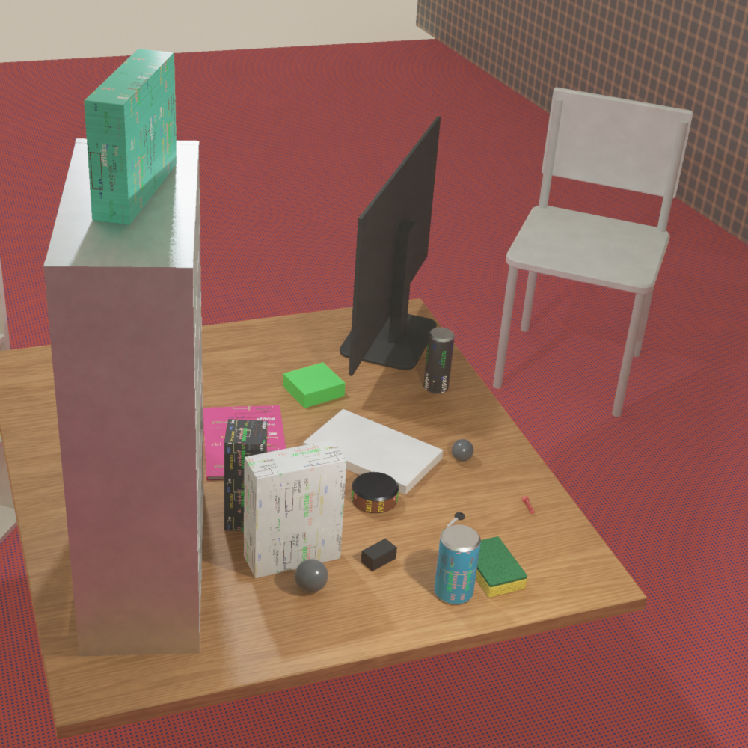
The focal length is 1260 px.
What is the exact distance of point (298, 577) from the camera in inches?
80.61

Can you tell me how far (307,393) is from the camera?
2.503 meters

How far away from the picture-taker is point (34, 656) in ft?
9.472

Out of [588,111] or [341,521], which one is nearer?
[341,521]

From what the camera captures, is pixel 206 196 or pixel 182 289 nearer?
pixel 182 289

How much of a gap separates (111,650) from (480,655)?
126.5 cm

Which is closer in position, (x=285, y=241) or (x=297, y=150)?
(x=285, y=241)

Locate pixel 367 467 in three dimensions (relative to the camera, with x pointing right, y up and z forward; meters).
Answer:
(-0.012, -0.173, 2.333)

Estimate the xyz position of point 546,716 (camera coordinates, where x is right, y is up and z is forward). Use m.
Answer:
(0.389, -0.772, 2.832)

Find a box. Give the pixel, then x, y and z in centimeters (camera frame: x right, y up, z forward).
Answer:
[378,449], at (0.9, -14.3, 238.2)

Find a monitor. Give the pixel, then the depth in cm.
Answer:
[393,263], 263.0 cm

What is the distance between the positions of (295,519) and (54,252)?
67.1cm

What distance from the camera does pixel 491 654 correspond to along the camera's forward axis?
2.981m

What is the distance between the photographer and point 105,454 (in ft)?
5.643

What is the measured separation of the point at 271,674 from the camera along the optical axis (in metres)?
1.916

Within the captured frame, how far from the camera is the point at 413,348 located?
8.918ft

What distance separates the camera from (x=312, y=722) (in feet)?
9.099

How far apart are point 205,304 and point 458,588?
2414 mm

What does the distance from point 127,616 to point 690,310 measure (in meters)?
3.027
